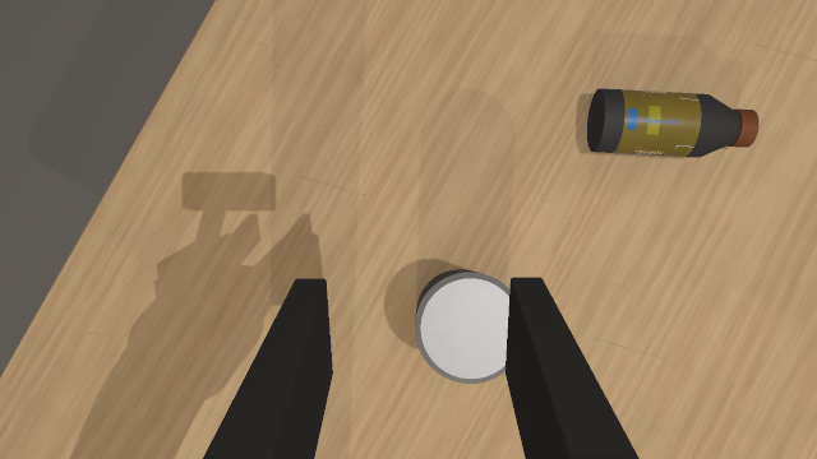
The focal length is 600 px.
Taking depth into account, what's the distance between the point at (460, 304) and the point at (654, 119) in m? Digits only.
0.213
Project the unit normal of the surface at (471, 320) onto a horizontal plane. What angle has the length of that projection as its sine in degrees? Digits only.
0
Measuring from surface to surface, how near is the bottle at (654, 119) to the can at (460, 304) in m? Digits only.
0.133
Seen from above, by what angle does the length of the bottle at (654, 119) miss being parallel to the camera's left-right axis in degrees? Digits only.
3
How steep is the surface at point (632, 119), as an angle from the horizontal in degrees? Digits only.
8
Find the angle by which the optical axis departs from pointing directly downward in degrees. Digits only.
3
